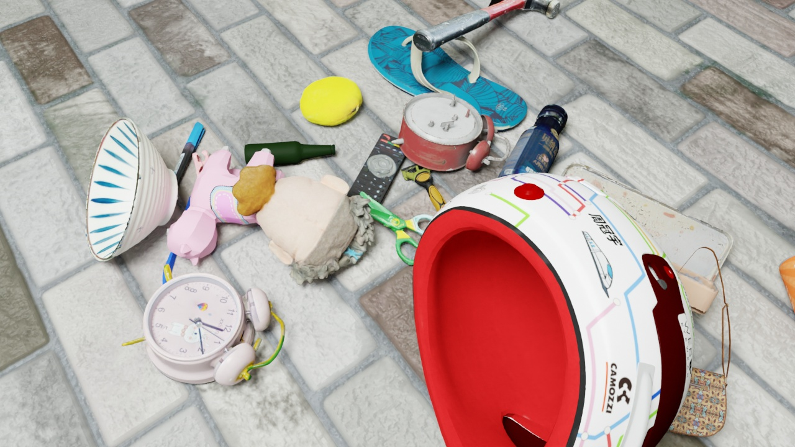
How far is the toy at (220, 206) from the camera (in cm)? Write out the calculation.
Edge pixels: (230, 151), (192, 264)
Actual size parallel to the image plane ≈ 14.9 cm
Apparent size = √((230 − 192)² + (264 − 151)²) = 119 px
Focal length ≈ 570 px
Distance from the camera = focal length × actual size ÷ apparent size = 570 × 14.9 ÷ 119 = 71.4 cm
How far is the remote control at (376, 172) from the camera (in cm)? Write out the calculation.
Edge pixels: (383, 133), (349, 196)
Actual size parallel to the image plane ≈ 9.8 cm
Apparent size = √((383 − 349)² + (196 − 133)²) = 72 px
Distance from the camera = focal length × actual size ÷ apparent size = 570 × 9.8 ÷ 72 = 77.6 cm
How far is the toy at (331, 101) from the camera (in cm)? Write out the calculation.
Edge pixels: (299, 101), (362, 101)
Actual size parallel to the image plane ≈ 9.3 cm
Apparent size = 362 − 299 = 63 px
Distance from the camera = focal length × actual size ÷ apparent size = 570 × 9.3 ÷ 63 = 84.1 cm
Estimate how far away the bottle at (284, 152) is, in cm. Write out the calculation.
Edge pixels: (244, 156), (335, 150)
Actual size parallel to the image plane ≈ 12.7 cm
Apparent size = √((335 − 244)² + (156 − 150)²) = 91 px
Distance from the camera = focal length × actual size ÷ apparent size = 570 × 12.7 ÷ 91 = 79.5 cm
